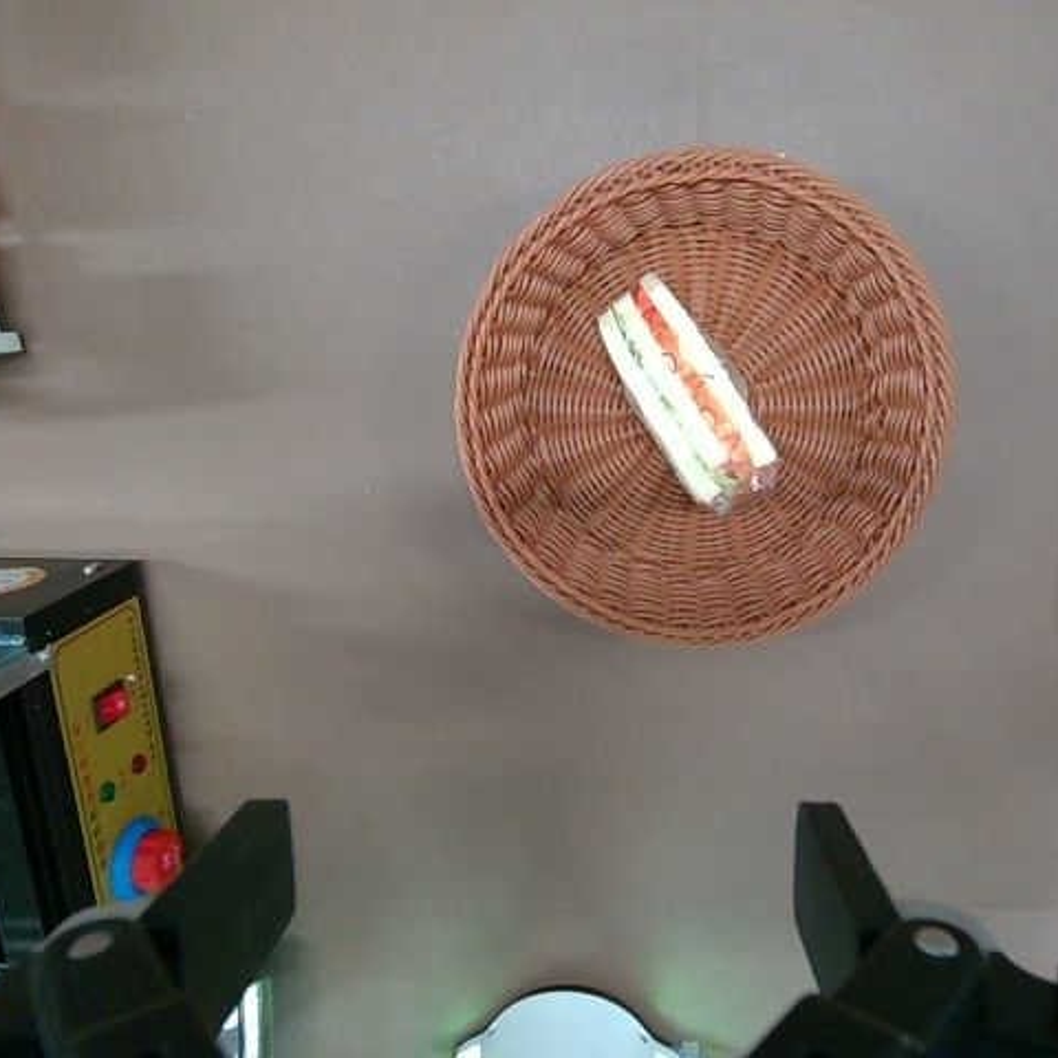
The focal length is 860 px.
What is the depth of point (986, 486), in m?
0.562
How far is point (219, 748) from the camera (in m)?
0.651
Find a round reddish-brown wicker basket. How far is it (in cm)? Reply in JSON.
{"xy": [563, 516], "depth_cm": 56.6}
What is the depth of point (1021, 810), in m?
0.627
